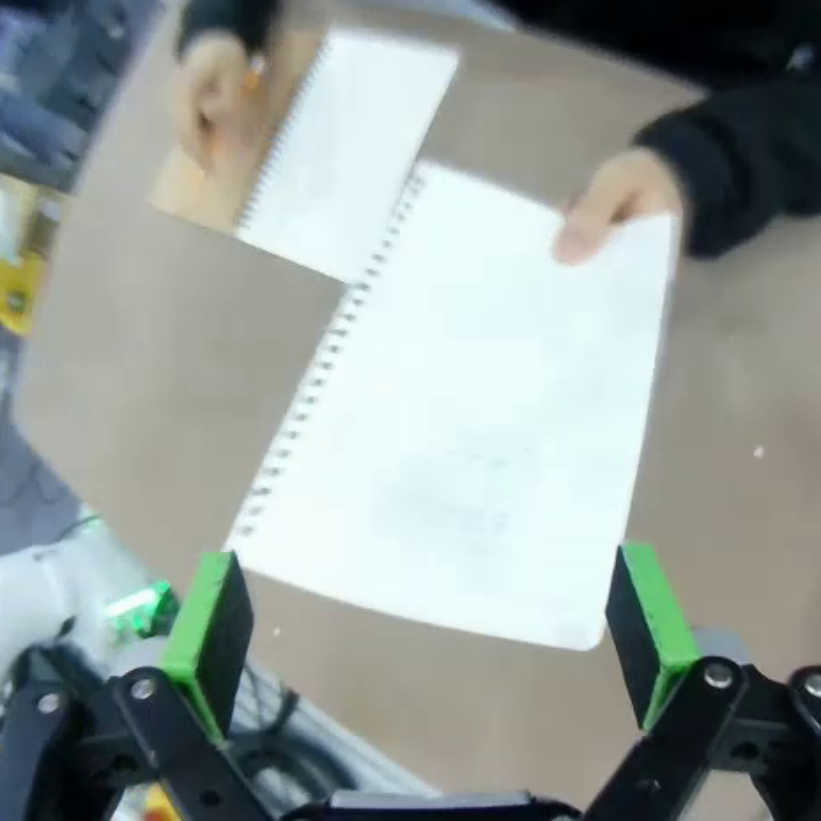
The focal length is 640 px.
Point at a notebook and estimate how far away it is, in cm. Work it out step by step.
Pixel: (443, 483)
Edge pixels: (310, 366), (641, 440)
Span in pixels = sqrt((641 - 310)**2 + (440 - 366)**2) = 339 px
Actual span ~ 13.4 cm
Distance = focal length * actual span / span in pixels = 640 * 13.4 / 339 = 25.3 cm
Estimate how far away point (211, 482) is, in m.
0.549
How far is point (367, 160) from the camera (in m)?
0.494
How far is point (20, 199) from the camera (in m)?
1.453
